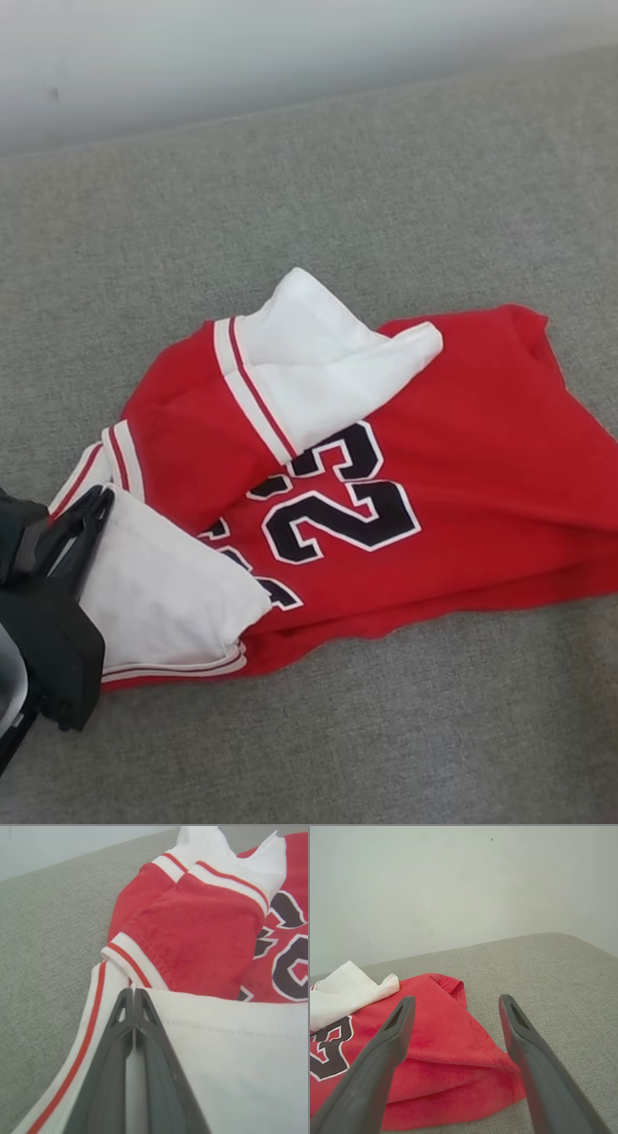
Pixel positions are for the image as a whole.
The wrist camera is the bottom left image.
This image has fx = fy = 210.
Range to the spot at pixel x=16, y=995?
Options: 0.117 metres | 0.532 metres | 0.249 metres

0.117 metres

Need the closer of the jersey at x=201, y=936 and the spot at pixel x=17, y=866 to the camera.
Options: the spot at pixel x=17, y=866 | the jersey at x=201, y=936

the jersey at x=201, y=936

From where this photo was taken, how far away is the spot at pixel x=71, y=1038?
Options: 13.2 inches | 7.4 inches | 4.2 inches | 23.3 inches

4.2 inches

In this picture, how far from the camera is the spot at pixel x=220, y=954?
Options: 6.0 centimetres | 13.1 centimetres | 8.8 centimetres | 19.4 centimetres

13.1 centimetres

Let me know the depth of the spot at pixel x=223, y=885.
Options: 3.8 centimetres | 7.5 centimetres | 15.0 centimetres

15.0 centimetres

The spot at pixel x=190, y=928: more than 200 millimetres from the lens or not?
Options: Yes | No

No

